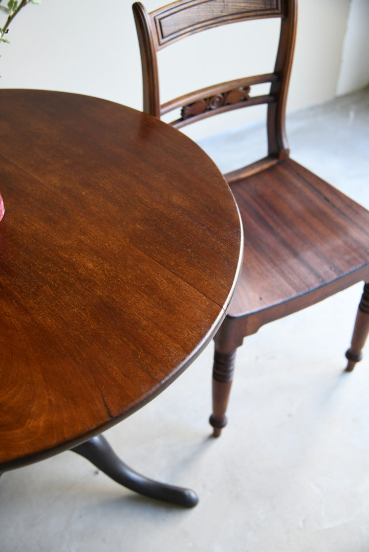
The carved floral detail at x=216, y=102 lies at a distance from the turned front chair leg at x=221, y=388 of about 81 cm.
The carved floral detail and pixel x=126, y=339 differ in depth, and the closer of them is pixel x=126, y=339.
The 3D distance between pixel x=126, y=339 and pixel x=136, y=250 comes to 23 cm.
The Euclidean distance from pixel x=201, y=232 to pixel x=282, y=418 measures 92 cm.
In this photo, of pixel x=201, y=232 and the turned front chair leg at x=221, y=388, the more distant one is the turned front chair leg at x=221, y=388.
The distance between the camera and pixel x=136, y=250 comes out to 157 cm.
